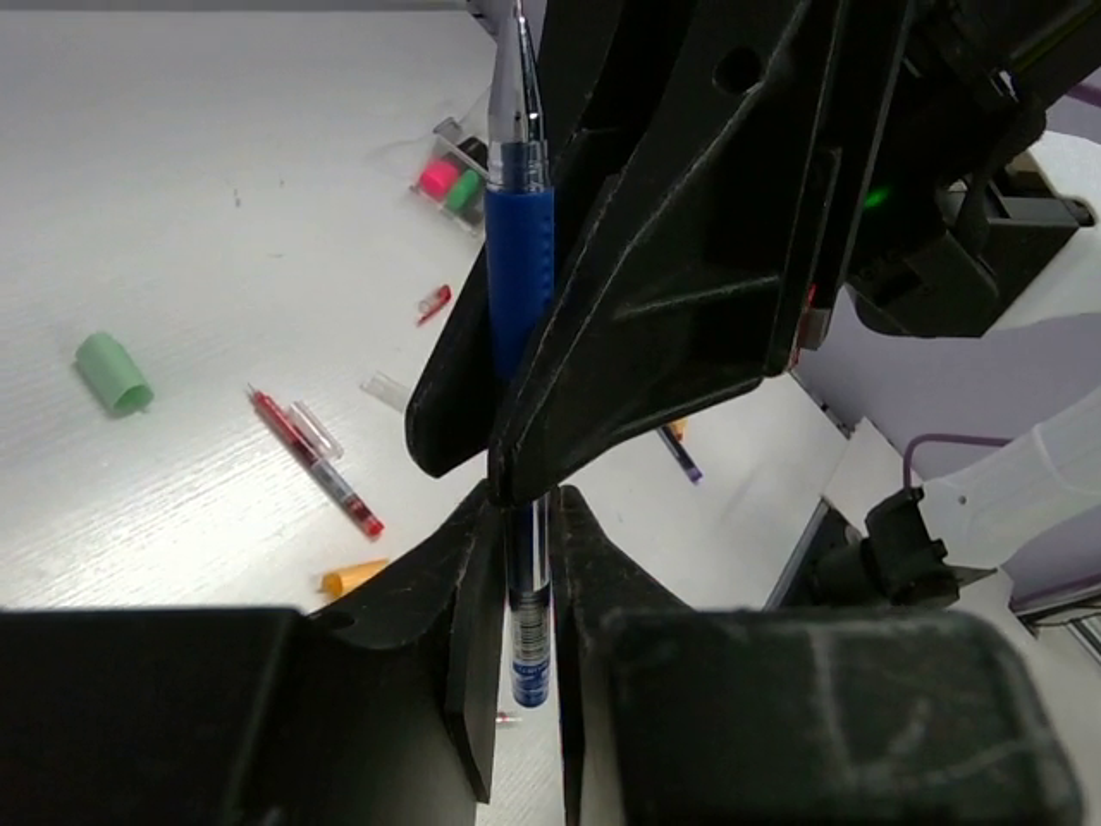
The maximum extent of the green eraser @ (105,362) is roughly 2 inches.
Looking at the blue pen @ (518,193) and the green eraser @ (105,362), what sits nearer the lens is the blue pen.
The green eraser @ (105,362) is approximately 1 inch in width.
